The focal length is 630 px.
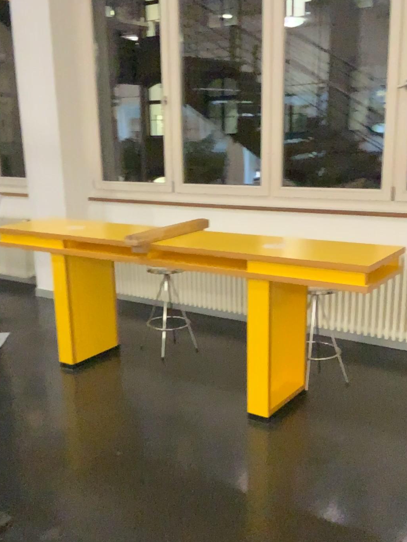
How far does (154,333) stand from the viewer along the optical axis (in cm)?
464

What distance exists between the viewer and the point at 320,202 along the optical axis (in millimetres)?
4449

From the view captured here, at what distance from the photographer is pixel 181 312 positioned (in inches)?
190

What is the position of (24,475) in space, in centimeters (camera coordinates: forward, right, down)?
(275, -80, 91)

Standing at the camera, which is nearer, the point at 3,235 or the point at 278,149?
the point at 3,235

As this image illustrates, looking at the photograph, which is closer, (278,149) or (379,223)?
(379,223)

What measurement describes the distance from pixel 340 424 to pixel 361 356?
0.93m

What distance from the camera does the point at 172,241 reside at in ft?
11.4

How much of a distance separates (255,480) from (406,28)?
2897 mm

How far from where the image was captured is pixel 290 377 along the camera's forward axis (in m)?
3.39

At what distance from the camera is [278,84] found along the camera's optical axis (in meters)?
4.58

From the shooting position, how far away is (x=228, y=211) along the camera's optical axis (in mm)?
4813

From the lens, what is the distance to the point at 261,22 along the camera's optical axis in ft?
14.9

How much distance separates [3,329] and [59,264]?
44.3 inches

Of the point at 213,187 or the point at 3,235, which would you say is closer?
the point at 3,235

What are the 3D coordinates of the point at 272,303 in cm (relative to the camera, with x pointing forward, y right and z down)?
(319, 35, 16)

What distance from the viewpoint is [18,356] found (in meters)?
4.24

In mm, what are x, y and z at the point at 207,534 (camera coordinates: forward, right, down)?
(2341, 17, 993)

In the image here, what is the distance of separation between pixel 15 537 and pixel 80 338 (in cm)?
186

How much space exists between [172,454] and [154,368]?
1099 millimetres

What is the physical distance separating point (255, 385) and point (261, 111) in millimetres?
2217
